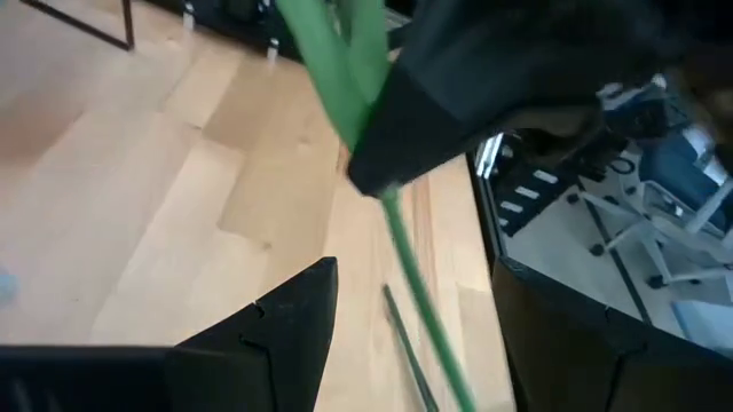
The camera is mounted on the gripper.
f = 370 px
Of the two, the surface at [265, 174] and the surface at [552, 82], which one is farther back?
The surface at [265, 174].
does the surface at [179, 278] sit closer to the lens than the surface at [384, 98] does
No.
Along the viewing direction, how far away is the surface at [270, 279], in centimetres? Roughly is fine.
30 cm.
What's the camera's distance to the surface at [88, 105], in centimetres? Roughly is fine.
34 cm.
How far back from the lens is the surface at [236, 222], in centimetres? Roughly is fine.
32 cm.
